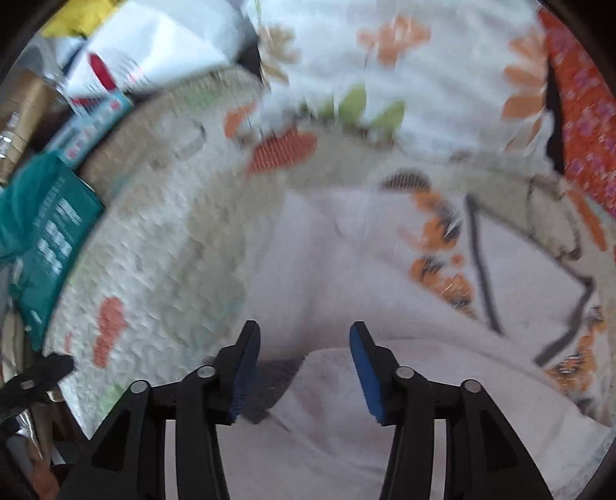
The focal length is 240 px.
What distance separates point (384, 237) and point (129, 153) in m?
0.490

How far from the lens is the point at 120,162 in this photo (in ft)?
1.098

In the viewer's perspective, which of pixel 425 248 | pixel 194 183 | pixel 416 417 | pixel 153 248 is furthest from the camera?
pixel 194 183

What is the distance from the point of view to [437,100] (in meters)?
0.174

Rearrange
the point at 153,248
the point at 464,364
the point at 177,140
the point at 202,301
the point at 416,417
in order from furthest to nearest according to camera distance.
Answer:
the point at 177,140
the point at 153,248
the point at 202,301
the point at 464,364
the point at 416,417

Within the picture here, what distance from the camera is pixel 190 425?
0.170ft

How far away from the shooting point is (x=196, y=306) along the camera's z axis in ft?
0.680

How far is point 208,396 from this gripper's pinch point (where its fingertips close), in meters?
0.070

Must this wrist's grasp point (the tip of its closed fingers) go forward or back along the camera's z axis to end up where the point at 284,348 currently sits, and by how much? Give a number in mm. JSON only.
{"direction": "forward", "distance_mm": 38}

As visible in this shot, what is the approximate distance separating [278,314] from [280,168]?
0.551ft

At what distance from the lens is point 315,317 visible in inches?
6.90

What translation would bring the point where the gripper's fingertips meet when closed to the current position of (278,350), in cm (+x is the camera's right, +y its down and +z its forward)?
(-2.0, 2.7, 3.8)

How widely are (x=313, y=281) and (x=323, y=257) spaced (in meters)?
0.025

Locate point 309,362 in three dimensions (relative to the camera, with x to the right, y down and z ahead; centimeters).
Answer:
(0.4, 7.0, 16.1)

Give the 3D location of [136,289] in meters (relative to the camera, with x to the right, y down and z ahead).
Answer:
(-0.195, 0.029, 0.224)

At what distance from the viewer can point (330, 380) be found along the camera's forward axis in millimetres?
153

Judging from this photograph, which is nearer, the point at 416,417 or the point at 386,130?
the point at 416,417

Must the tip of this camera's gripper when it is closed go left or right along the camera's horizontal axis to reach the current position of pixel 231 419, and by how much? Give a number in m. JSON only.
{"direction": "left", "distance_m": 0.026}

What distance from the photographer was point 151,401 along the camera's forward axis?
2.40 inches

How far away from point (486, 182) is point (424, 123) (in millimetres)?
94

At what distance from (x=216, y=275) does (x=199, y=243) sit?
4.6 centimetres

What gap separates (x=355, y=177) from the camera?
0.755 feet

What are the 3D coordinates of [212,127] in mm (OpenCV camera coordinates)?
(-155, -232, 330)

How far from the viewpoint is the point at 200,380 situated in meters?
0.073

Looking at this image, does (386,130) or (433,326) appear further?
(386,130)

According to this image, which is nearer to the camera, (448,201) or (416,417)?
(416,417)

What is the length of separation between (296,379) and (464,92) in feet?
1.013
